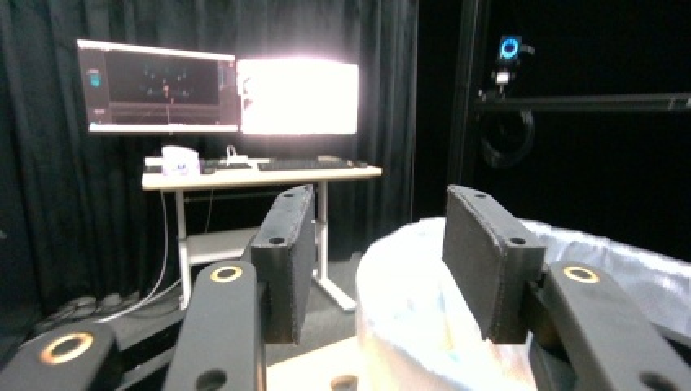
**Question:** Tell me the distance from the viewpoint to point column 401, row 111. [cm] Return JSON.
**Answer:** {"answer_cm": 240.1}

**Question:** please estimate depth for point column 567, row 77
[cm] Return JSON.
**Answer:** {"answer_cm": 113.6}

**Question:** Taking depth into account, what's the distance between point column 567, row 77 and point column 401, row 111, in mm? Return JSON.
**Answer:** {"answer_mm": 1324}

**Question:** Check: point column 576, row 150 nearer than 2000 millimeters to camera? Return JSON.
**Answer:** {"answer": true}

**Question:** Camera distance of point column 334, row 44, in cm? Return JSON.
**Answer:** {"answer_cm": 208.5}

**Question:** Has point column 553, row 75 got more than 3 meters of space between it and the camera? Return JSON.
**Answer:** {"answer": false}

